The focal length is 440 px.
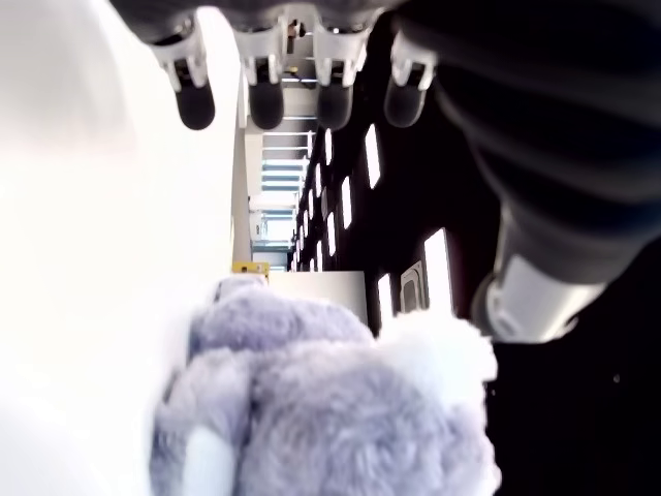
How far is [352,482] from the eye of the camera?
0.149m

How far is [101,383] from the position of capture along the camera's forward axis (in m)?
0.116

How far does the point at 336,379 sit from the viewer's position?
0.187 metres

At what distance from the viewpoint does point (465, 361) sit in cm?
18.8

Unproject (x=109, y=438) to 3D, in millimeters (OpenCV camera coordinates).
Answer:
(-73, 63, 117)

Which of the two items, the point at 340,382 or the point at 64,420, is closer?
the point at 64,420

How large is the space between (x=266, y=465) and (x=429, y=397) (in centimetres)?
7.8

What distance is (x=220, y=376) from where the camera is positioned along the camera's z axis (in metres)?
0.220

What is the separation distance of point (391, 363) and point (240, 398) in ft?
0.261

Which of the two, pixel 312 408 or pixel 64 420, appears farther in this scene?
pixel 312 408

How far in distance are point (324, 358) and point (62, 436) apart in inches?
5.69

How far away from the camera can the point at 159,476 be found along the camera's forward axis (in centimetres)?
16.0

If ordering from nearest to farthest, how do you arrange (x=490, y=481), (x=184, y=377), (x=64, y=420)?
(x=64, y=420) → (x=490, y=481) → (x=184, y=377)

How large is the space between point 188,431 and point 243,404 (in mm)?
34

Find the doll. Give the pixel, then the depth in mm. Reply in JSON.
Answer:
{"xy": [331, 413], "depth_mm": 170}

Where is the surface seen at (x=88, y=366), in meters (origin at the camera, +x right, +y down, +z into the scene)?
(-0.070, 0.034, 0.106)

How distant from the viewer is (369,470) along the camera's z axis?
0.494 ft

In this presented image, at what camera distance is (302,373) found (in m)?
0.200
